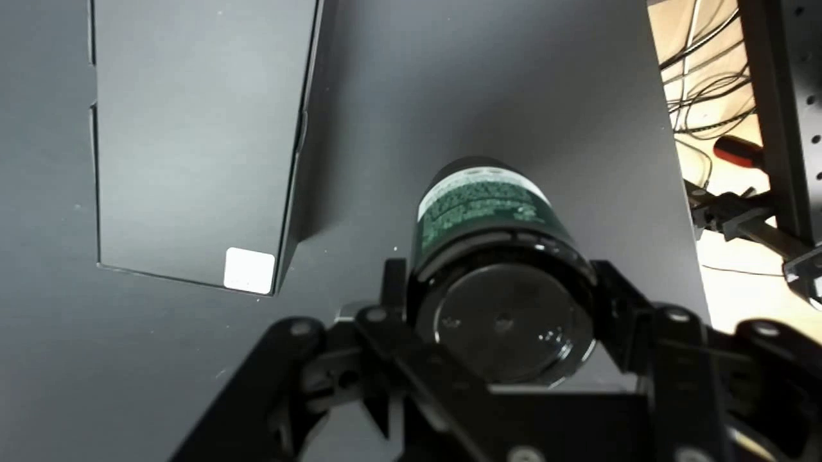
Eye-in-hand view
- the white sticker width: 0.028 m.
